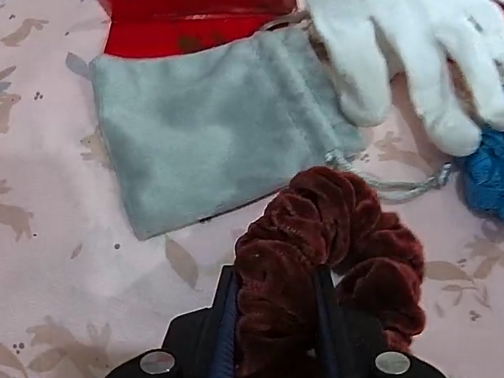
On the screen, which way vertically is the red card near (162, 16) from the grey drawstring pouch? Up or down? Up
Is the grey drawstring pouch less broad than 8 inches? Yep
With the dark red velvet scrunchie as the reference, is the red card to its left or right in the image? Left
